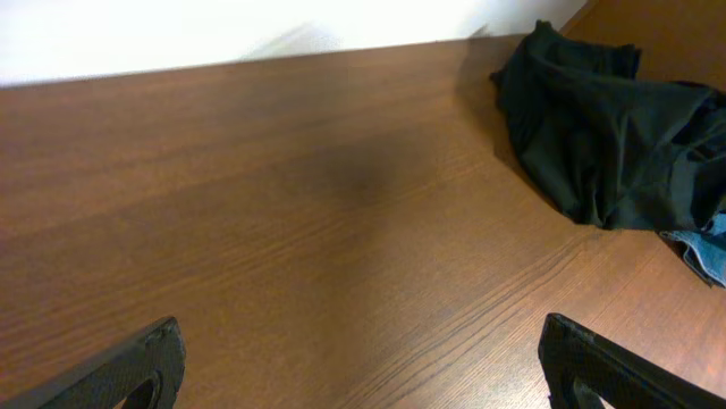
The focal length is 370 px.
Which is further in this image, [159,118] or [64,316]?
[159,118]

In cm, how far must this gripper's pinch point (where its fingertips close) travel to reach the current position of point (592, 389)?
5.2

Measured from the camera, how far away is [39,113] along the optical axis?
32.6 cm

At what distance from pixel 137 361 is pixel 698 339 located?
0.715 m

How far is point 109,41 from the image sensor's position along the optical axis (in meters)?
0.342

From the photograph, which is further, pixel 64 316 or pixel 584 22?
pixel 584 22

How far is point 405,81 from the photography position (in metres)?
0.551

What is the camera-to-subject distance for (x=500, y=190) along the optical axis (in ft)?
1.697

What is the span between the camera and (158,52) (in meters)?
0.379

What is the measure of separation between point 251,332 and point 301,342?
4.3cm

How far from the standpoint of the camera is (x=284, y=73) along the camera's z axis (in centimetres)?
46.3

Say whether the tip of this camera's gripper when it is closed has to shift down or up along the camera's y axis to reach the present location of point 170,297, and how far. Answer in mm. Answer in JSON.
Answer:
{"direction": "down", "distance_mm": 40}

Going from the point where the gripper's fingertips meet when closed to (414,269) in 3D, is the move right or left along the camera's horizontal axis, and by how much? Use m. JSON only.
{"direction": "right", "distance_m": 0.055}

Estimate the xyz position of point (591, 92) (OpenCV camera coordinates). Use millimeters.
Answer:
(326, -163, 526)

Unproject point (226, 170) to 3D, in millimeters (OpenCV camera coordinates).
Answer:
(-139, -35, 369)

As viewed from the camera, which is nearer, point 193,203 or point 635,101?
point 193,203

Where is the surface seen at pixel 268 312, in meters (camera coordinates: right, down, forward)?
(-0.084, 0.093, 0.320)

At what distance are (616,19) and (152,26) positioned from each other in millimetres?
930

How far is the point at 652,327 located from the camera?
503 millimetres

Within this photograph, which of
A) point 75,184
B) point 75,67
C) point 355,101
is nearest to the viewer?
point 75,184

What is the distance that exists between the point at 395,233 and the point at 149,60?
318mm

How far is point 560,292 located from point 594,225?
16.3 centimetres

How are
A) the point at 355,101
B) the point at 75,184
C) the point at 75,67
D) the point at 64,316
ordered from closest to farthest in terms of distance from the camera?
the point at 64,316, the point at 75,184, the point at 75,67, the point at 355,101

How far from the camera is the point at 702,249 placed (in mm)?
618

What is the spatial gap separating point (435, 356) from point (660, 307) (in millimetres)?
400

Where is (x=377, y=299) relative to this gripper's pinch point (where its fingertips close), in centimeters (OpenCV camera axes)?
(1.3, 5.9, 27.1)

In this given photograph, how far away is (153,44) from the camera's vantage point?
36.8 centimetres
